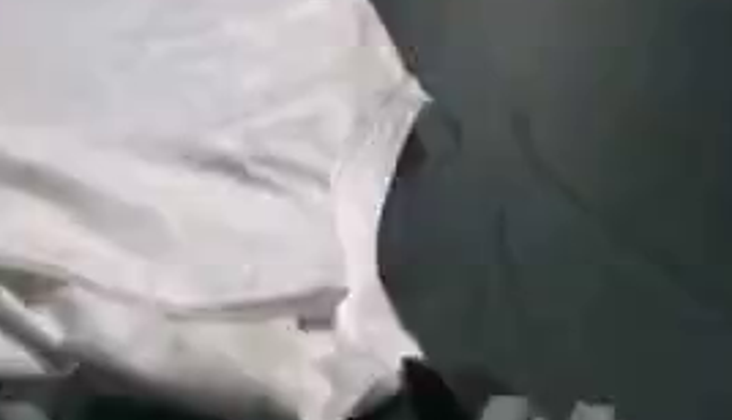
Say which is more distant from the camera: the spot at pixel (36,317) or the spot at pixel (476,252). Use a full sentence.
=> Of the pair the spot at pixel (36,317) and the spot at pixel (476,252), the one farther out is the spot at pixel (476,252).
Give the depth of the spot at pixel (566,350) relative to the camera. Use a full sentence.
=> Judging by eye, the spot at pixel (566,350) is 27 centimetres from the camera.
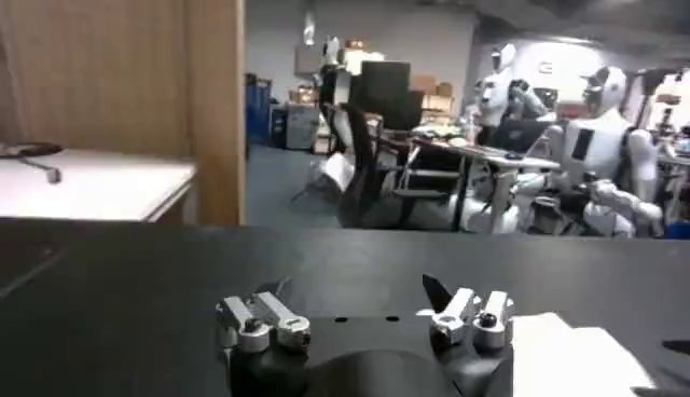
Say which is more distant from the camera: the spot at pixel (534,324) or the spot at pixel (18,363). Use a full sentence.
=> Of the pair the spot at pixel (534,324) and the spot at pixel (18,363), the one farther out is the spot at pixel (534,324).
Give the depth of the spot at pixel (39,235) relative to the camera. Use a full sentence.
=> Judging by eye, the spot at pixel (39,235) is 48 centimetres from the camera.
